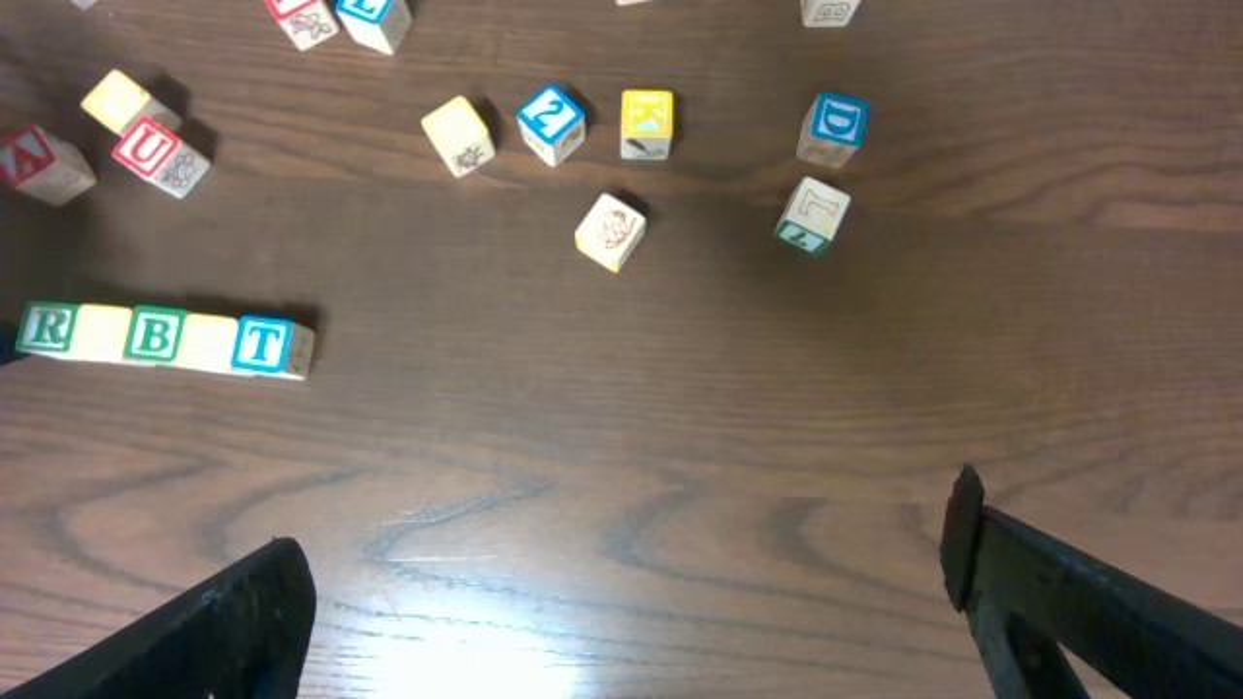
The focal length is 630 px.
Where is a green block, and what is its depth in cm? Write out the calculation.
Position in the image: (158, 327)
Endpoints: (148, 362), (161, 310)
Span in pixels = √((161 - 148)² + (362 - 310)²) = 54 px
Real span ≈ 3.0 cm
Depth = focal length × real span / span in pixels = 630 × 3.0 / 54 = 35.0 cm
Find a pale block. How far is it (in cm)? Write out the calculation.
Position in the image: (610, 232)
Endpoints: (592, 259), (628, 206)
Span in pixels = √((628 - 592)² + (259 - 206)²) = 64 px
Real span ≈ 3.7 cm
Depth = focal length × real span / span in pixels = 630 × 3.7 / 64 = 36.4 cm
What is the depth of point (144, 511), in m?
0.362
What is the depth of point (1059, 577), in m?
0.073
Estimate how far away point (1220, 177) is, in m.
0.407
